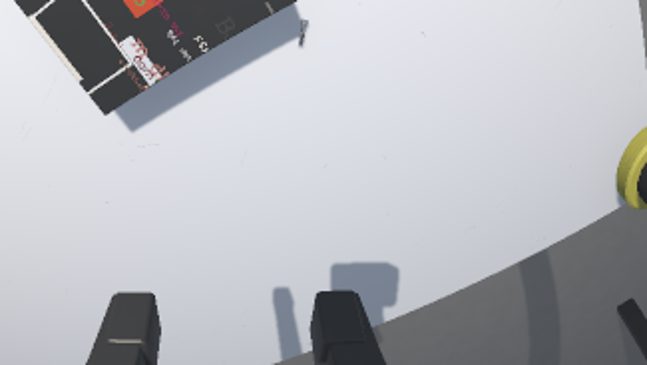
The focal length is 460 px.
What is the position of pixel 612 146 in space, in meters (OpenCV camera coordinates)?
(0.276, -0.037, 0.385)

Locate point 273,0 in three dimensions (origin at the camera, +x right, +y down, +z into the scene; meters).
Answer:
(-0.024, -0.100, 0.243)

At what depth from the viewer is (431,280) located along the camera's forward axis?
43.7cm

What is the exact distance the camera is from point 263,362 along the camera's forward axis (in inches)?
18.55

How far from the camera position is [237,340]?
1.460ft

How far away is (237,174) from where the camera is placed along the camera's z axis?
0.341 m

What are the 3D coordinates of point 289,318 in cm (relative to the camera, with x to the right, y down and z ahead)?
(-3.0, 13.1, 43.6)

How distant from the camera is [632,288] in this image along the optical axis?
169.2cm

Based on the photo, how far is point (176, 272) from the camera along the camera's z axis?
0.384m

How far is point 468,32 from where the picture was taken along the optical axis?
309 mm

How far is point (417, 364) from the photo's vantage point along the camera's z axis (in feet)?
5.524

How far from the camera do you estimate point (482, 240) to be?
0.419 metres
